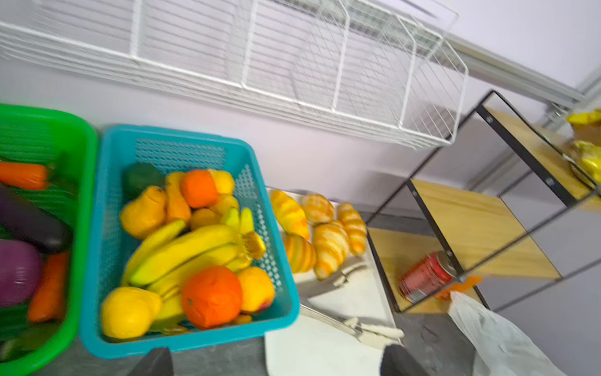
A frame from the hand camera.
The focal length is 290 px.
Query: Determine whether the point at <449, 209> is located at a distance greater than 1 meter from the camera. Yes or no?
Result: No.
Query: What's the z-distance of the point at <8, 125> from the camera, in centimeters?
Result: Close to 41 centimeters.
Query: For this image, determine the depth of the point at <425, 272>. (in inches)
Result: Maybe 23 inches.
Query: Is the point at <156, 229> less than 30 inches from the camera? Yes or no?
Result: Yes.
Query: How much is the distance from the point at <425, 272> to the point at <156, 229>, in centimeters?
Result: They're about 50 centimeters apart.
